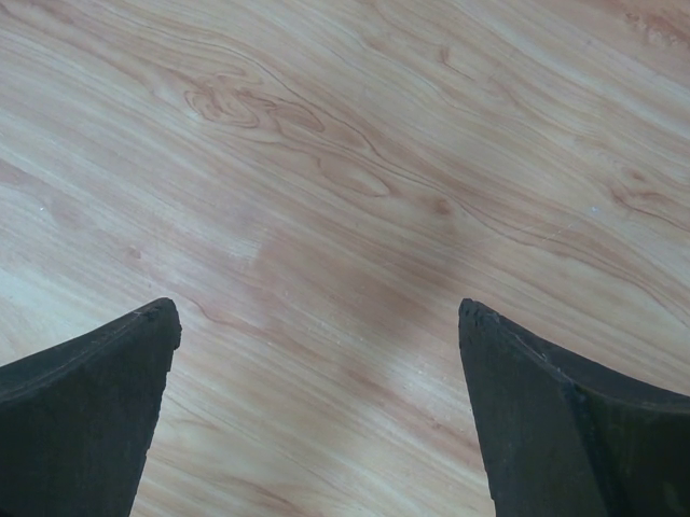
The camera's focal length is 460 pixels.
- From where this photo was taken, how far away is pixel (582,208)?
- 25.9 centimetres
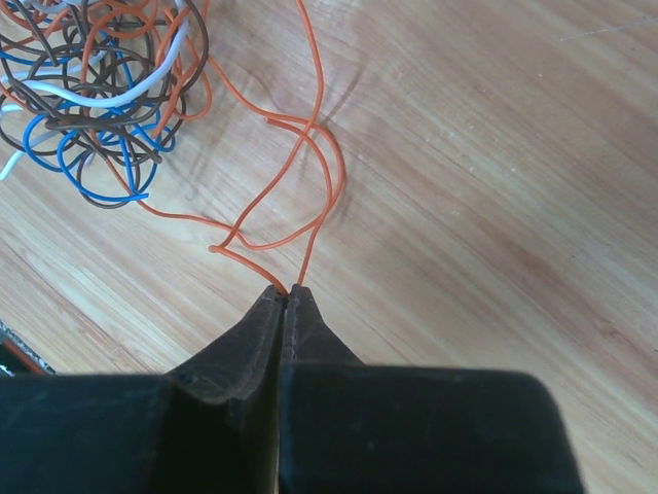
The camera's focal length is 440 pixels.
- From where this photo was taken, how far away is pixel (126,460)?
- 3.0 centimetres
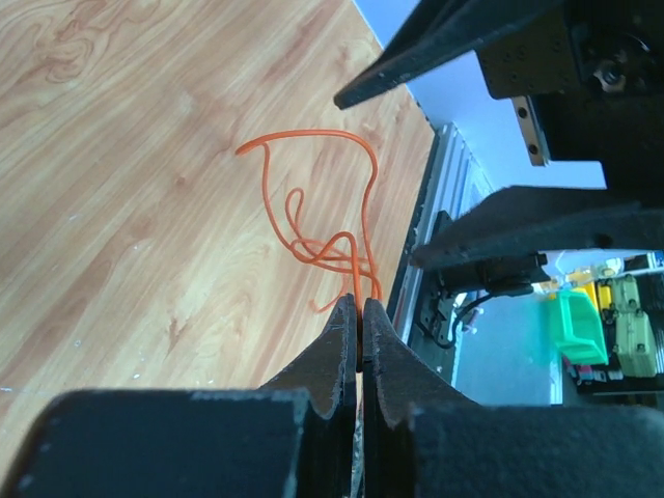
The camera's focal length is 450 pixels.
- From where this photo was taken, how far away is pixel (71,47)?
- 30.2 centimetres
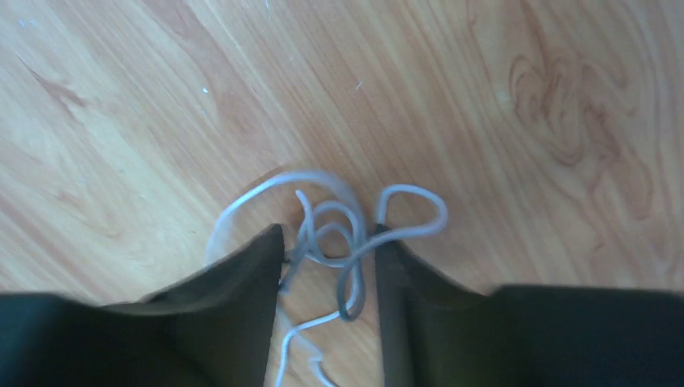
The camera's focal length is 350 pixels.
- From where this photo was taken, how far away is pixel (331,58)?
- 12.1 centimetres
